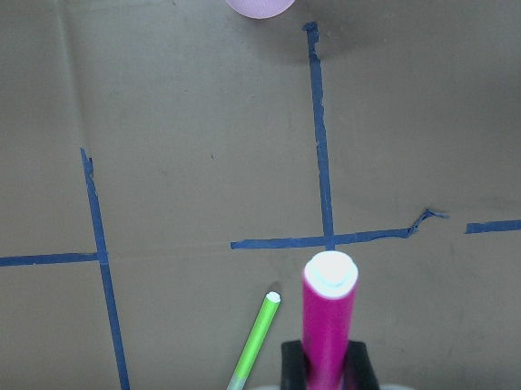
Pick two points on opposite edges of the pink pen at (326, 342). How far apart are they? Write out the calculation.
Real size ~ 1.5 cm
Endpoints: (302, 342), (348, 343)
Size in the image = sqrt((348 - 302)**2 + (343 - 342)**2) = 46 px
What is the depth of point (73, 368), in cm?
46.9
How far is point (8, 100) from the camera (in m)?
0.42
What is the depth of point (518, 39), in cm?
38.3
